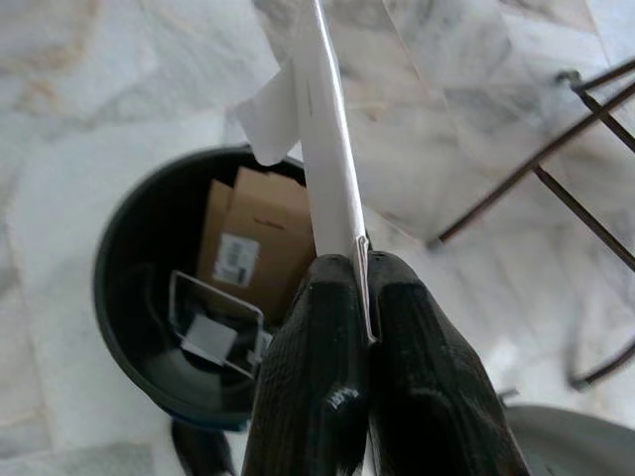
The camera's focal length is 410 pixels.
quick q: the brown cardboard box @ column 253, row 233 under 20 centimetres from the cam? no
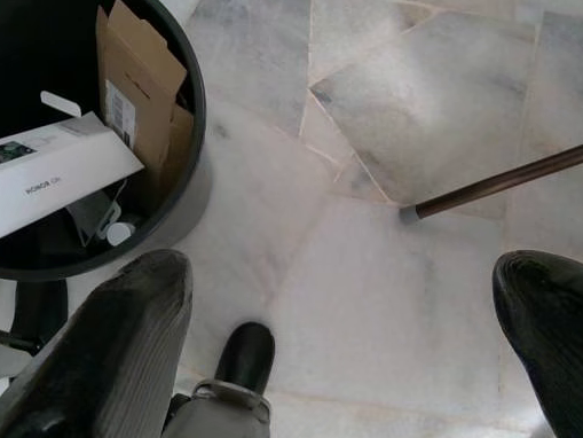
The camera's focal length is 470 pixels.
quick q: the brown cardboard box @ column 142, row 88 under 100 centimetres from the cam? yes
